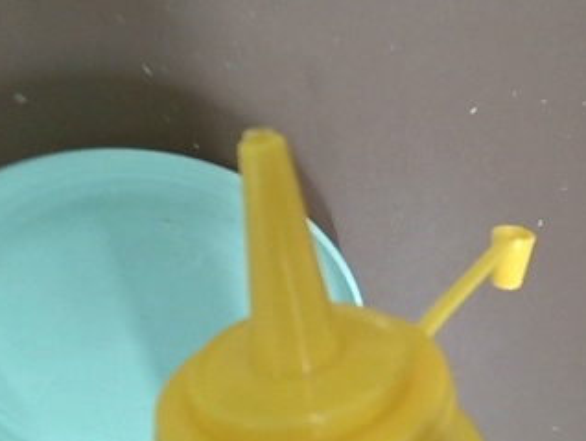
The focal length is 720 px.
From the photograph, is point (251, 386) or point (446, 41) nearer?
point (251, 386)

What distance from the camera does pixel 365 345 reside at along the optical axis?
97 mm

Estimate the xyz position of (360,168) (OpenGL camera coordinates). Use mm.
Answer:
(30, 22, -311)

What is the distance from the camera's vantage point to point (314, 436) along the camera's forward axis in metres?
0.086

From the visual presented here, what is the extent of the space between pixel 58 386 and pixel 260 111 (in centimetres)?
16.1

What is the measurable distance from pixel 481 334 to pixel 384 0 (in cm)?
18.0

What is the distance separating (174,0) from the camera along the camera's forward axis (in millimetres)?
272

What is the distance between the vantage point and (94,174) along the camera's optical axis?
0.287 meters

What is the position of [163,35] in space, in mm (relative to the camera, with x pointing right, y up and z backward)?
(-47, 68, -277)

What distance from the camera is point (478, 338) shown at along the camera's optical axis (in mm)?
363

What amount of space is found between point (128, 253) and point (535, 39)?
0.633 ft

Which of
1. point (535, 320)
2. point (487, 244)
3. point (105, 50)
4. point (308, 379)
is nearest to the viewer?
point (308, 379)

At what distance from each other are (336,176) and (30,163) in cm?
11.8

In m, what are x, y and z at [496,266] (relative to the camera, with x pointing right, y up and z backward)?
(0.096, -0.022, -0.326)

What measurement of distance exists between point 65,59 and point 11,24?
20 millimetres

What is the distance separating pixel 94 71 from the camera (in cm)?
28.1

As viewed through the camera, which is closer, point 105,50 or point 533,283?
point 105,50

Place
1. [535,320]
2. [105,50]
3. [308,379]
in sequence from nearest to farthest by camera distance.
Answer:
[308,379] → [105,50] → [535,320]

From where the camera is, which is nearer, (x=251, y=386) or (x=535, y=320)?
(x=251, y=386)

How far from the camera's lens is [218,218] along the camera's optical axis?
308 mm

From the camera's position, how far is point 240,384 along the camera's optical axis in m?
0.094

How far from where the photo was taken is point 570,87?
30.0 centimetres

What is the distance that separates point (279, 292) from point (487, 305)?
27.9 centimetres
